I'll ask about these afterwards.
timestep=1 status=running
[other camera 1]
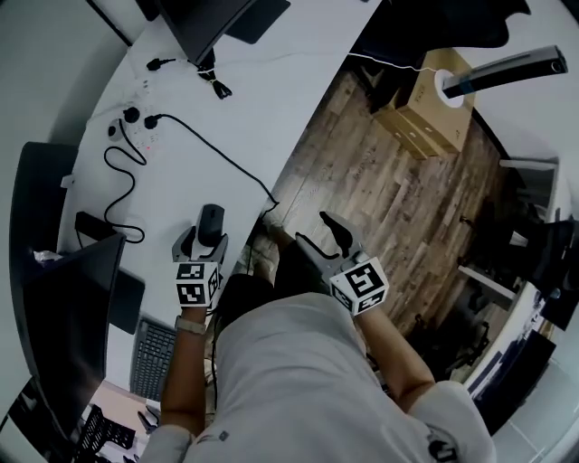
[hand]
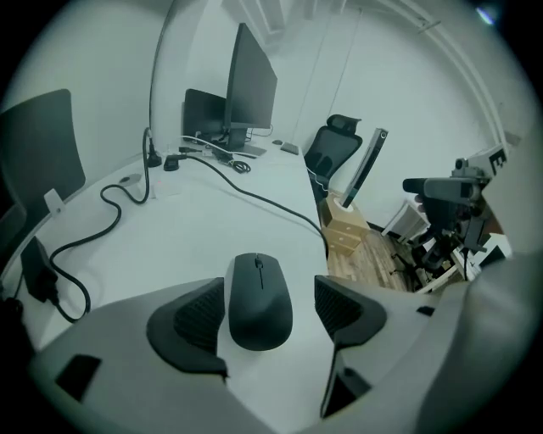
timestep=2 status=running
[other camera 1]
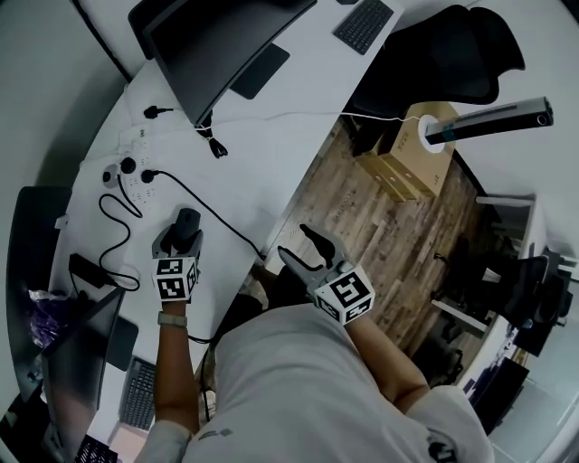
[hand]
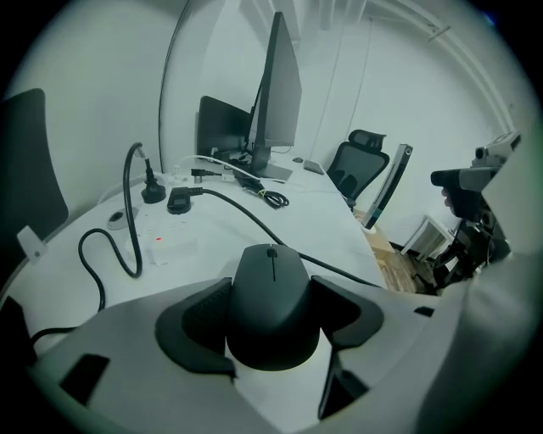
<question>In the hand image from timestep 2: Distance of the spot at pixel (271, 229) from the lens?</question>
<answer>8.9 inches</answer>
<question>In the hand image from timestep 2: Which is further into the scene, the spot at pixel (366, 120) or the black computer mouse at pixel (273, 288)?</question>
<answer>The spot at pixel (366, 120)</answer>
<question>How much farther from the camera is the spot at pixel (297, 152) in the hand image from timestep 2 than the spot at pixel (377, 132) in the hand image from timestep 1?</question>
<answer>20.1 inches</answer>
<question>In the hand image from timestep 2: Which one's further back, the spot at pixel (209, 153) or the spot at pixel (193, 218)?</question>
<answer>The spot at pixel (209, 153)</answer>
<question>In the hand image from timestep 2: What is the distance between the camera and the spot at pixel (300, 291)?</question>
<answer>3.5 inches</answer>
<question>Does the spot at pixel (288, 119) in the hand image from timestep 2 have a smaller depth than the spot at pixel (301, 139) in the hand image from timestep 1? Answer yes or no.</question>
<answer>Yes</answer>
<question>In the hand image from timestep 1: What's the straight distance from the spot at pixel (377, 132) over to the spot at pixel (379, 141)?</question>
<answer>3.6 inches</answer>
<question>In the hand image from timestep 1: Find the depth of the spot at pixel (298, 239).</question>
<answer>8.7 inches</answer>
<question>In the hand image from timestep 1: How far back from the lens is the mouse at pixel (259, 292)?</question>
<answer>3.6 inches</answer>
